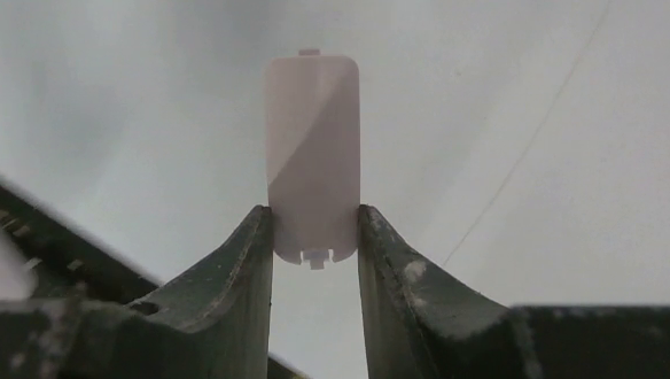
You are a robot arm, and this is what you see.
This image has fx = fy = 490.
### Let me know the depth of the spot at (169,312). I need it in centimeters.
7.1 centimeters.

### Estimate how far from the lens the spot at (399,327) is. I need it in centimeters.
6.9 centimeters.

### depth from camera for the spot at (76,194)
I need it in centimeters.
28.5 centimeters.

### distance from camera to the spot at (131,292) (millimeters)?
292 millimeters.

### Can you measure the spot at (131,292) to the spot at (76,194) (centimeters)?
6.6 centimeters.

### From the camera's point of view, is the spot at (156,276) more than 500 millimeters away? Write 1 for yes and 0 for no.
0

